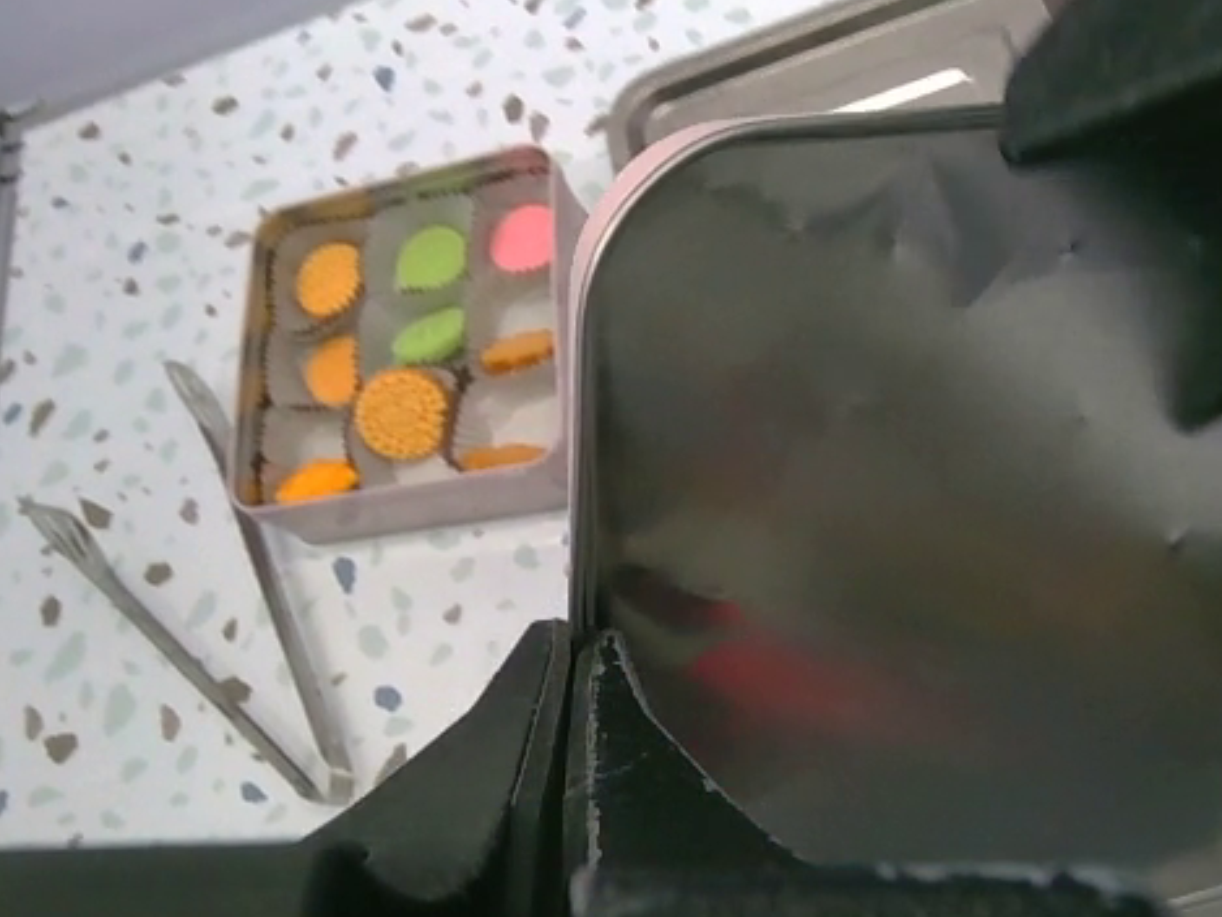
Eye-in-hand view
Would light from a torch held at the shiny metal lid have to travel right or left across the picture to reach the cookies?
Left
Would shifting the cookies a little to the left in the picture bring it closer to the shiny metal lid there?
No
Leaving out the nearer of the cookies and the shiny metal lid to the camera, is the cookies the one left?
Yes
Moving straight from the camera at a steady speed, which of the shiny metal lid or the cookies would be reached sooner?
The shiny metal lid
